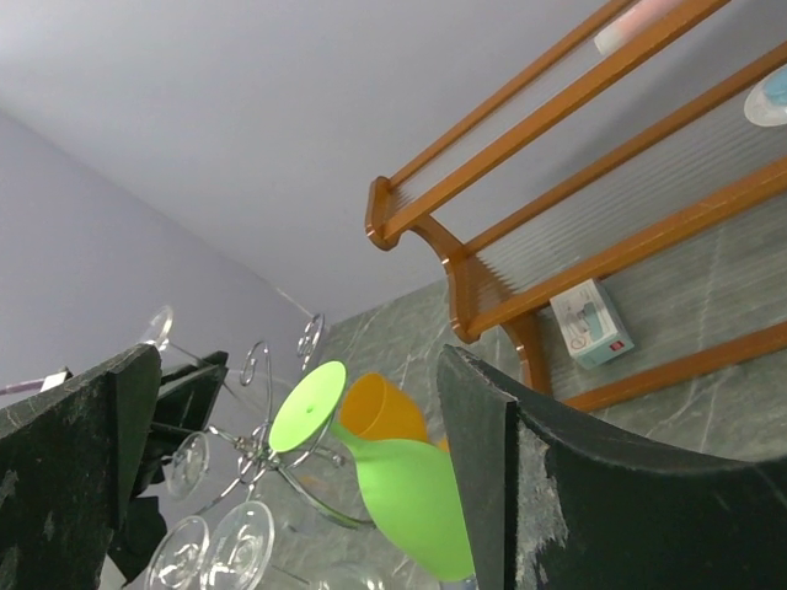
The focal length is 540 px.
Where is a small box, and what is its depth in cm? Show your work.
Location: (597, 337)
Opposite edges: (564, 337), (615, 311)
Size in pixels = √((615 - 564)² + (337 - 311)²) = 57 px
Physical size ≈ 6.0 cm
Distance from the camera = focal length · physical size / size in pixels = 540 · 6.0 / 57 = 56.8 cm
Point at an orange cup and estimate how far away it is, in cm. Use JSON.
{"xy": [379, 417], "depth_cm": 61.2}
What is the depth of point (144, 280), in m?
0.99
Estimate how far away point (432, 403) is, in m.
0.79
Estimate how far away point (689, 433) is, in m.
0.50
